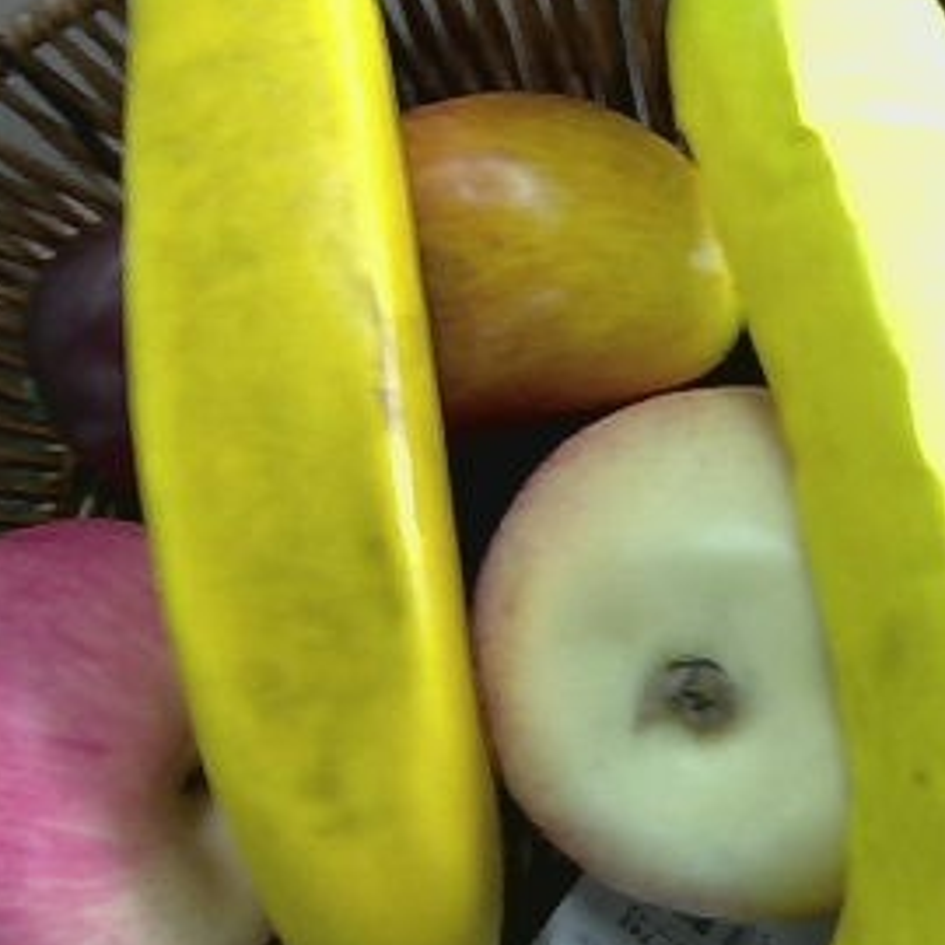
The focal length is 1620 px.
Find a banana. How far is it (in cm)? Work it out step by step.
Pixel: (278, 337)
Endpoints: (137, 447), (435, 405)
Apparent span = sqrt((435 - 137)^2 + (447 - 405)^2) = 301 px
Actual span ≈ 4.0 cm
Distance = focal length * actual span / apparent span = 1620 * 4.0 / 301 = 21.5 cm
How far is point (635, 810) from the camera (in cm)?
22.1
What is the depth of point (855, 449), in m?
0.192
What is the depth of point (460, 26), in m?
0.274
